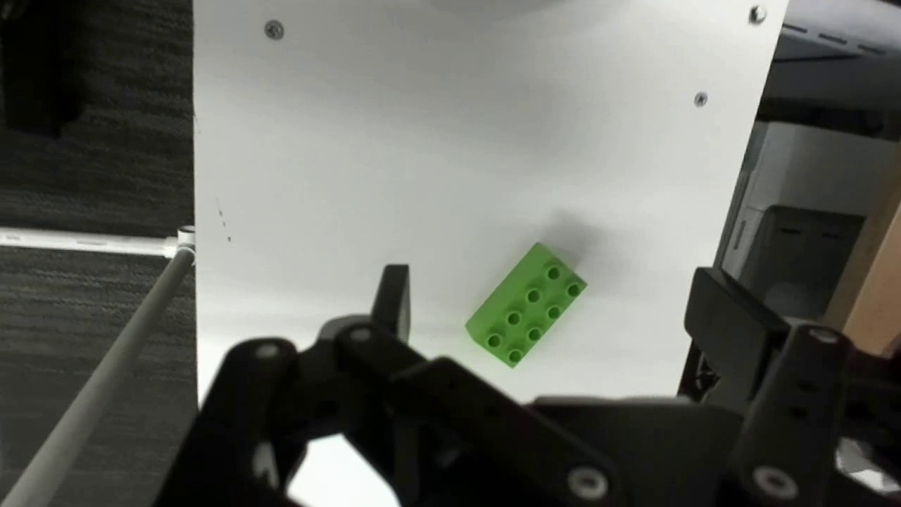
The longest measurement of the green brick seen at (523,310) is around 7cm.
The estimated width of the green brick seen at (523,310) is 4cm.
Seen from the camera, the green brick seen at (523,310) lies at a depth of 29cm.
